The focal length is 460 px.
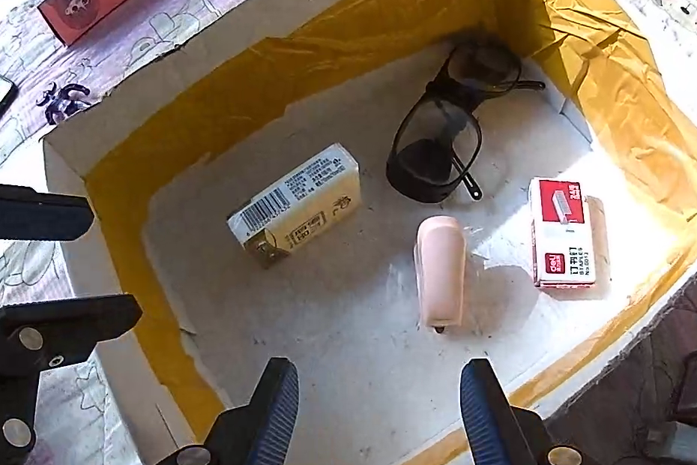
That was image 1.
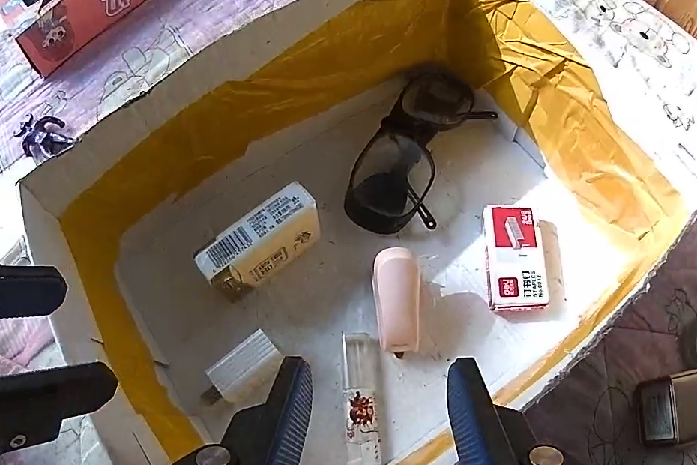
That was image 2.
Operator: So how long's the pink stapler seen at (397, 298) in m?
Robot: 0.062 m
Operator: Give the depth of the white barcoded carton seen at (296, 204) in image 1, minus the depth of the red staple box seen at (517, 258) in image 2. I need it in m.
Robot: -0.053 m
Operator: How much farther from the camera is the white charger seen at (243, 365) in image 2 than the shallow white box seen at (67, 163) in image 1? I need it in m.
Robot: 0.048 m
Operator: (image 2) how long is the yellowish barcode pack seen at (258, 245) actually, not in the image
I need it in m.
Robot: 0.075 m
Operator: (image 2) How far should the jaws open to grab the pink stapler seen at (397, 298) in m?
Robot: 0.026 m
